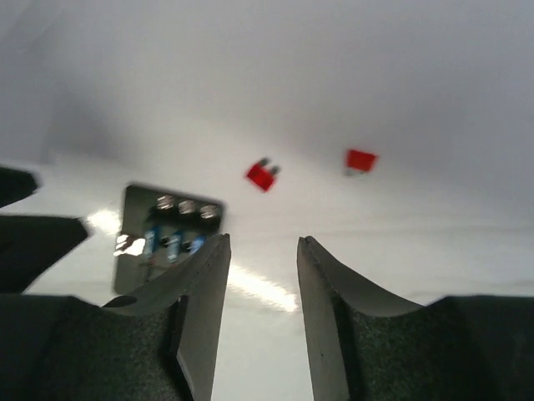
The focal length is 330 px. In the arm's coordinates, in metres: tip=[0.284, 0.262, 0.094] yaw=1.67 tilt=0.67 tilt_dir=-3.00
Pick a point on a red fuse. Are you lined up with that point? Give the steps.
Red fuse: pixel (262, 175)
Spot straight below the gripper: (266, 203)
Error right in the picture ≈ -0.002 m
Error up in the picture ≈ 0.019 m
Picture right, in the arm's axes = (cos(yaw), sin(yaw)) = (cos(1.67), sin(1.67)) = (-0.099, 0.995)
Picture up, in the arm's axes = (-sin(yaw), cos(yaw)) = (-0.995, -0.099)
Move = error right × picture right + error up × picture up = -0.002 × (-0.099, 0.995) + 0.019 × (-0.995, -0.099) = (-0.019, -0.004) m
Target = tip + move = (0.284, 0.262) + (-0.019, -0.004) = (0.265, 0.258) m
Length of the move = √((-0.019)² + (-0.004)²) = 0.019 m
Lined up (within 0.02 m)? 0.019 < 0.02, so yes
